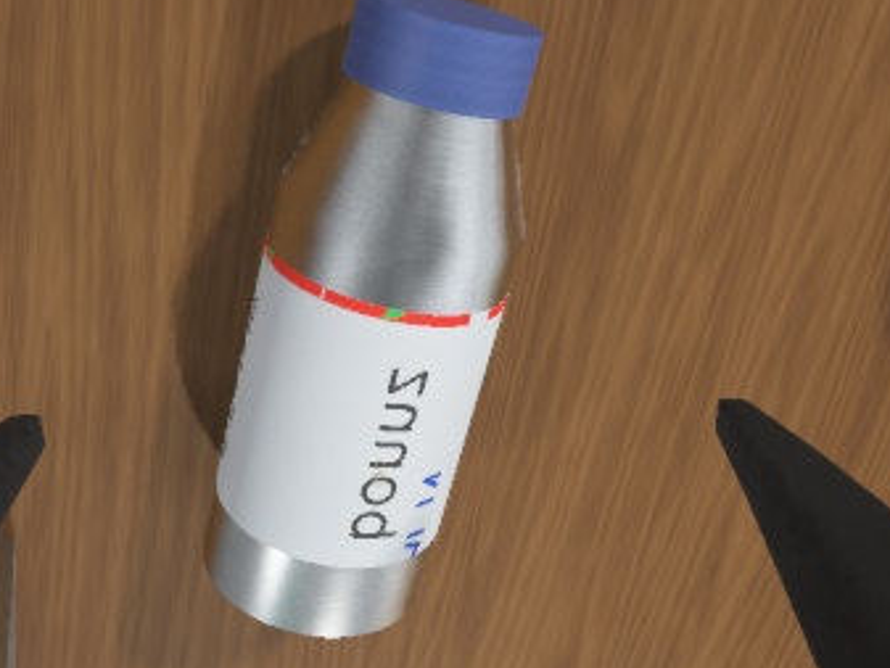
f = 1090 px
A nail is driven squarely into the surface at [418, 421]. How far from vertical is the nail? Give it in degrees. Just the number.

12

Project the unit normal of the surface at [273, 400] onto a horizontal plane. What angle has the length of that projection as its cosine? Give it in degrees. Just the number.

32

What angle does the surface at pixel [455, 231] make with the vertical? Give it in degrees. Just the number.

68

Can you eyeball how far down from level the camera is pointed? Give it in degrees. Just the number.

56

